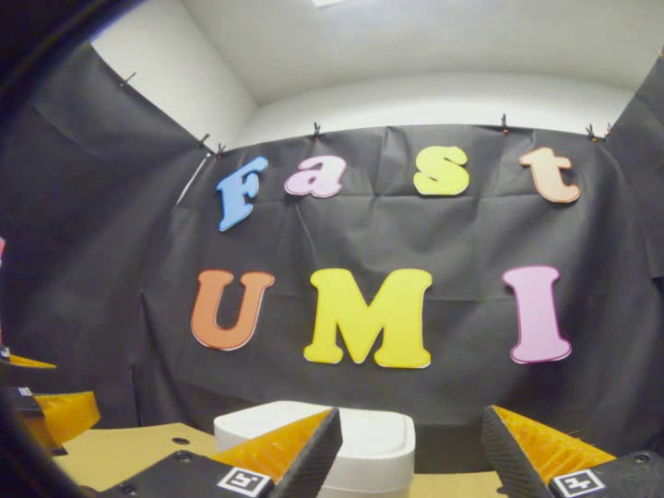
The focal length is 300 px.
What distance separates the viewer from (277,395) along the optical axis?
1.910ft

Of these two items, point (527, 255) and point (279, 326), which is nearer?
point (527, 255)

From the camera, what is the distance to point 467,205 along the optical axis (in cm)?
57.3

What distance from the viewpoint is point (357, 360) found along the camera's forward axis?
568 millimetres

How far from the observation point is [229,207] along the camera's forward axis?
84.3 centimetres

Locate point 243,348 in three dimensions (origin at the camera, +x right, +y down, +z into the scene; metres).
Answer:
(-0.227, 0.255, 0.652)

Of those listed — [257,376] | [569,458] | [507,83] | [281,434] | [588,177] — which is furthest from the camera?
[507,83]

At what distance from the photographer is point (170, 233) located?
2.964 ft

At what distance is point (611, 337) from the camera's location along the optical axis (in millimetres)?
378

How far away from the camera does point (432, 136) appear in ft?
2.06

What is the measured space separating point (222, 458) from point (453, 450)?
1.858 ft

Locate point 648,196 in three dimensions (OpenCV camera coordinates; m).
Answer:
(0.642, -0.165, 0.339)

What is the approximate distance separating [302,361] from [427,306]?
0.990ft

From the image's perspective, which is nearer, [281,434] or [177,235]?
[281,434]

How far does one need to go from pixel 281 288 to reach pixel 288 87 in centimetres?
97.5

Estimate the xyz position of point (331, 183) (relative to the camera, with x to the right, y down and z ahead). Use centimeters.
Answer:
(-0.7, -18.3, 72.4)

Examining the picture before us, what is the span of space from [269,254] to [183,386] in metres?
0.47

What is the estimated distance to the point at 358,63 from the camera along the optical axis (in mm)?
906

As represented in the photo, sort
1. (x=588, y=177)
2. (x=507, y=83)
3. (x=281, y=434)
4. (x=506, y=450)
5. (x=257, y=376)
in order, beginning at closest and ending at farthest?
(x=506, y=450), (x=281, y=434), (x=588, y=177), (x=257, y=376), (x=507, y=83)

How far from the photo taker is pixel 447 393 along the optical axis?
47.9 centimetres

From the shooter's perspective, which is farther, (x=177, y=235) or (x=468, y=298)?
(x=177, y=235)

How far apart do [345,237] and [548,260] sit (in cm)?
44.4

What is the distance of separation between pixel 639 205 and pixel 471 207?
398 mm
